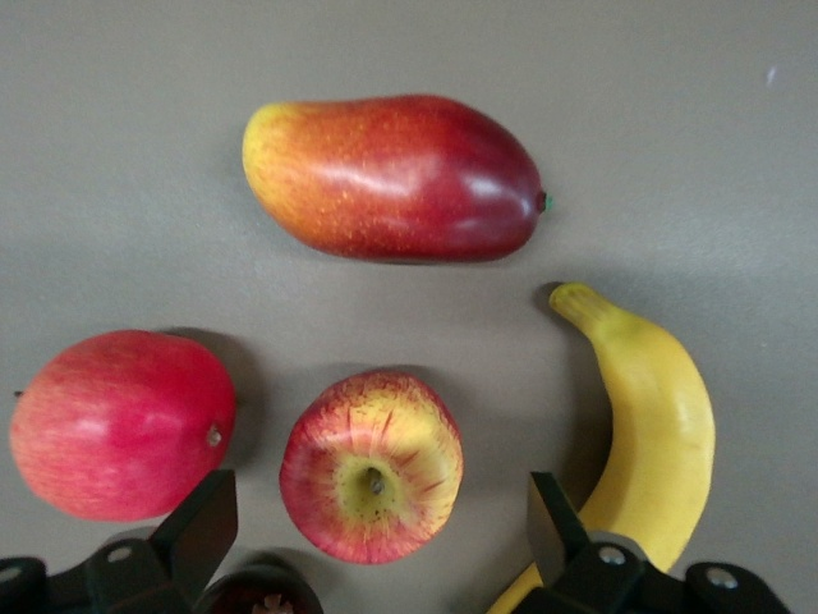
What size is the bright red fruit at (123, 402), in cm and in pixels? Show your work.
Physical size ≈ 7.4 cm
Edges: (123, 330), (123, 521)
Size in the image = 521 - 330 = 191 px
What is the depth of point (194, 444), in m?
0.19
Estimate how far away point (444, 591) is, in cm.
25.0
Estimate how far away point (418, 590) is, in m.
0.25
